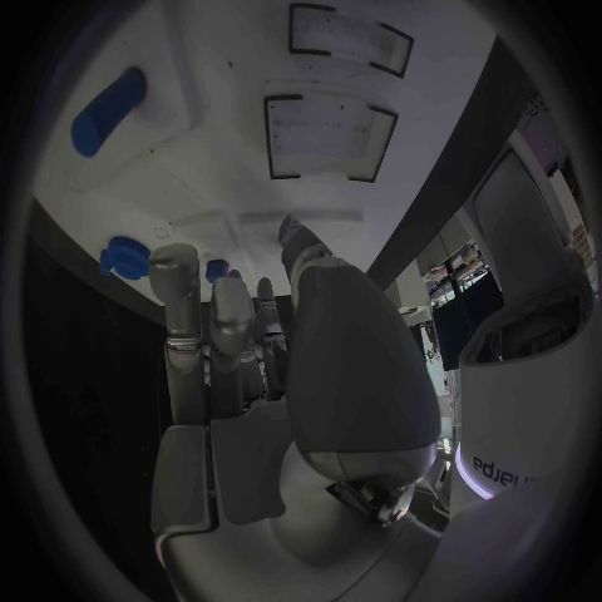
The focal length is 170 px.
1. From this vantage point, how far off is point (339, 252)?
18.9 centimeters
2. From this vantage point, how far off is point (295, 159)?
8.1 centimeters
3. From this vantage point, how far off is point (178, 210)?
11.1 centimeters
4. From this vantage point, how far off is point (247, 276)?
21.1 centimeters
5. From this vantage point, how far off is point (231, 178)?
10.2 centimeters
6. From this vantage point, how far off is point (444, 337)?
81.7 centimeters
